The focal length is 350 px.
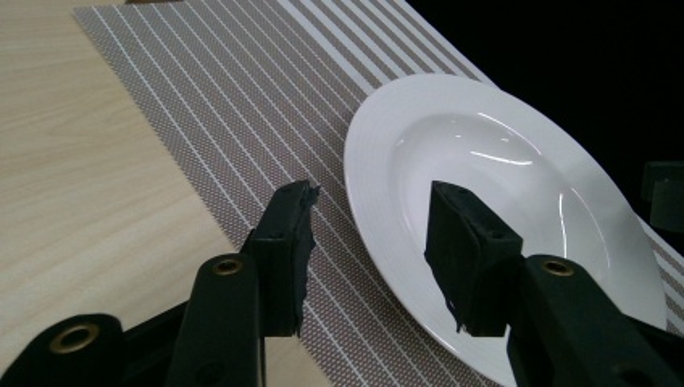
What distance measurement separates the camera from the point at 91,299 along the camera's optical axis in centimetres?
14.9

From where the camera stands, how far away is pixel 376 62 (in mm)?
306

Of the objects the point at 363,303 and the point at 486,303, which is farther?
the point at 363,303

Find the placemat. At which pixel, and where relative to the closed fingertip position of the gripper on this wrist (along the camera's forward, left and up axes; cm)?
[242, 97], offset (12.1, 7.6, 7.2)

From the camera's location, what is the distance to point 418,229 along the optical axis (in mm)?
215

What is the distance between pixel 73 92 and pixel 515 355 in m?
0.24

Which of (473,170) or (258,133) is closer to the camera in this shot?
(258,133)

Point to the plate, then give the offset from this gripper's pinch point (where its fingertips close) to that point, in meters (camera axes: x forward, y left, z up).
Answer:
(484, 162), offset (0.152, -0.099, 0.032)

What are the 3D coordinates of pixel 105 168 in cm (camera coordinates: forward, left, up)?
(18.0, 12.3, 1.3)

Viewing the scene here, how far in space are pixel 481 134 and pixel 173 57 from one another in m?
0.23

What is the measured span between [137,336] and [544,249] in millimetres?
250

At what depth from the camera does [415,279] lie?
6.49 inches

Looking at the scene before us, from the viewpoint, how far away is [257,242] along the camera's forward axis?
74mm

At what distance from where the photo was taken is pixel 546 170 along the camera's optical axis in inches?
10.35

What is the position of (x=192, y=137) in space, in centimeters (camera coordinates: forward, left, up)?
(20.6, 8.8, 3.3)

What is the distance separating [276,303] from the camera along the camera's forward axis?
3.03 inches

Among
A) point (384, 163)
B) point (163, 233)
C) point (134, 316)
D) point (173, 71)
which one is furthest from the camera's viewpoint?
point (173, 71)

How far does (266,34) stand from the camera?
278mm

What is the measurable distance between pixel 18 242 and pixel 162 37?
15.9cm
